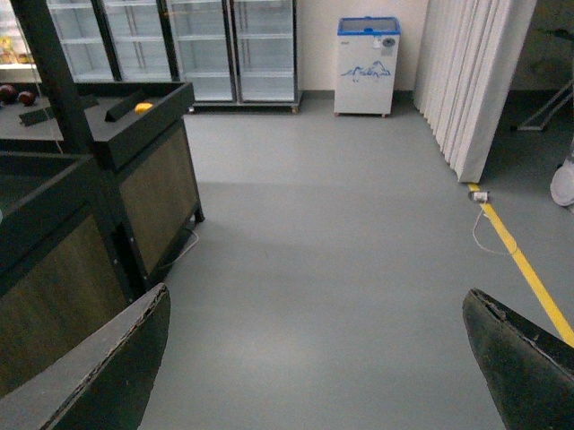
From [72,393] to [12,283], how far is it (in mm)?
867

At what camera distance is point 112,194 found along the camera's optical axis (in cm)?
106.9

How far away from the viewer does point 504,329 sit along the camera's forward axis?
0.083 metres

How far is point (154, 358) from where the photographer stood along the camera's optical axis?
0.291ft

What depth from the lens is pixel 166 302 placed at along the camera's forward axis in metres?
0.096

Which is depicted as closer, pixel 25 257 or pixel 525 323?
pixel 525 323

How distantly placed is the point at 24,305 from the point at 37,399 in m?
0.891

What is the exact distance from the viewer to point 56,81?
2.861 feet

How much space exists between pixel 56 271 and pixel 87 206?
19.3 cm

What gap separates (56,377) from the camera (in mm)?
65

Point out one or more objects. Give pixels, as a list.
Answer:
- small yellow fruit (144,107)
- dark stand (153,179)

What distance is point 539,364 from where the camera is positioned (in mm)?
73

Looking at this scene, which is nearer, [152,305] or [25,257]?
[152,305]

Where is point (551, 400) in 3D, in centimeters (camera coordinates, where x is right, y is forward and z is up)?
(5.3, 7.1, -3.7)

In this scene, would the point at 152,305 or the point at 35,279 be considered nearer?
the point at 152,305

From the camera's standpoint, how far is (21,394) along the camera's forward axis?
6.0 cm

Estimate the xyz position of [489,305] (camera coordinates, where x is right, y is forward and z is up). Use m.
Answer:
(0.051, 0.089, -0.022)

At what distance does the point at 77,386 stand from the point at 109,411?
1.3cm
